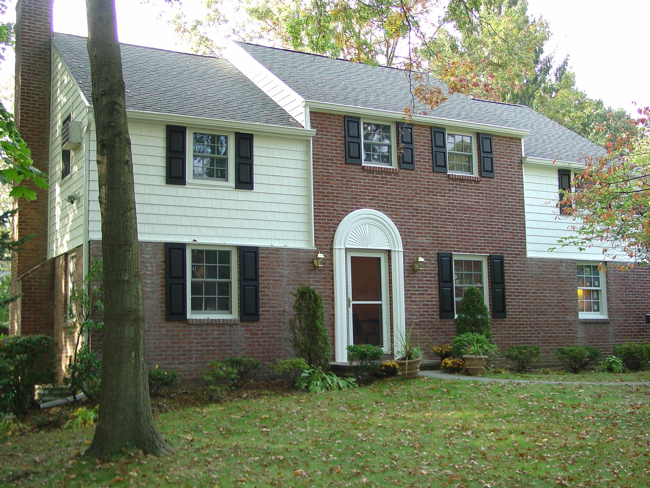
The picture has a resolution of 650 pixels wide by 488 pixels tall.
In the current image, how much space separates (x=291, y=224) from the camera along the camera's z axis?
13.0 m

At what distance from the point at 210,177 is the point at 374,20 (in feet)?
13.8

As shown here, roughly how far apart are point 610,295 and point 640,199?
5311mm

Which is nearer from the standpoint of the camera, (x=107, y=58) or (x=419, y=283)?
(x=107, y=58)

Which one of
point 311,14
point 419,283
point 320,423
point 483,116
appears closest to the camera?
point 320,423

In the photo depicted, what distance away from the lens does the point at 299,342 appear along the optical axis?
11875 millimetres

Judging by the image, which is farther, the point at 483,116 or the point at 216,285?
the point at 483,116

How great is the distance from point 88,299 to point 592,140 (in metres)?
32.8

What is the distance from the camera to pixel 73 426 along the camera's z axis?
9.20 metres

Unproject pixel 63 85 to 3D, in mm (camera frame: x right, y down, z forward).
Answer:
(-5460, -3301, 13625)

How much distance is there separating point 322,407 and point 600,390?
4.53 metres

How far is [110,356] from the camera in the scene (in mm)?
7297

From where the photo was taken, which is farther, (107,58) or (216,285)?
(216,285)

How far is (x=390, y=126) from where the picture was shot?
14.5m

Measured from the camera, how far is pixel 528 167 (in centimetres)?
1603

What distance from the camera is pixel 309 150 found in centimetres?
1344

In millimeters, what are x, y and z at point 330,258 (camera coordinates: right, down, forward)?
(119, 287, 13273)

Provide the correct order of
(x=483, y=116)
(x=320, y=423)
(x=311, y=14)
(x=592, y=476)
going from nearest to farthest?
(x=592, y=476)
(x=320, y=423)
(x=311, y=14)
(x=483, y=116)

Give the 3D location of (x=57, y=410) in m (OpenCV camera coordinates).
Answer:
(-4.25, 2.65, 10.38)

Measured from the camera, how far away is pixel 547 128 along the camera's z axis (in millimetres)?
19344

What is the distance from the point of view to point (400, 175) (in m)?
14.3

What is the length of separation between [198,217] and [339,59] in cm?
837

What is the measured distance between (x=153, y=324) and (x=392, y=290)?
16.5ft
